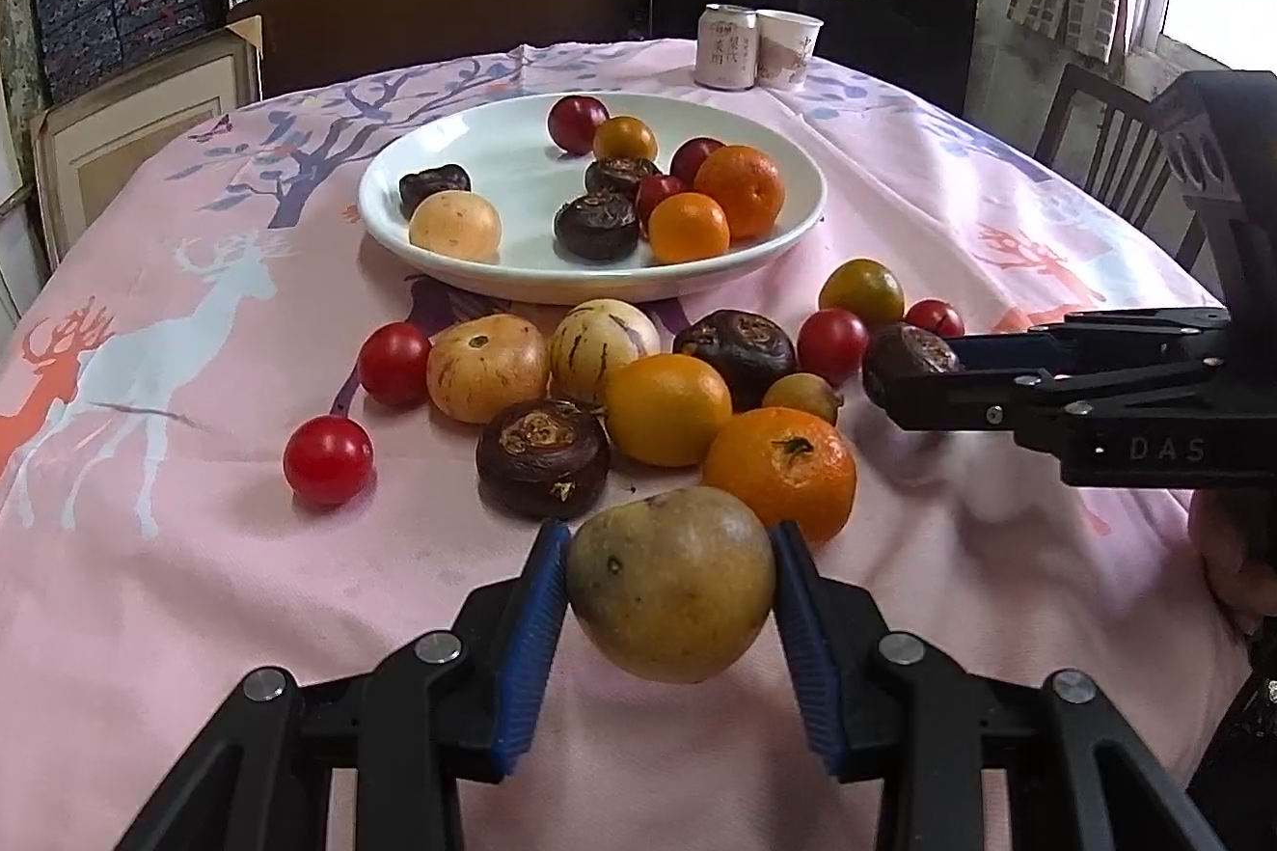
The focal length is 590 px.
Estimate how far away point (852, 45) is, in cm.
126.6
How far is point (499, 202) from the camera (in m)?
0.317
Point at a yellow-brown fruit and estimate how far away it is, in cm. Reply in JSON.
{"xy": [672, 583], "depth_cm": 9.9}
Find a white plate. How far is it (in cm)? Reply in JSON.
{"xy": [484, 161], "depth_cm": 35.1}
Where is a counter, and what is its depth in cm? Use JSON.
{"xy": [195, 624], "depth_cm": 12.6}
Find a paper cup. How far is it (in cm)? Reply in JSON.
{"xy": [788, 47], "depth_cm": 54.3}
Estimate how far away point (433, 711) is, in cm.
6.5
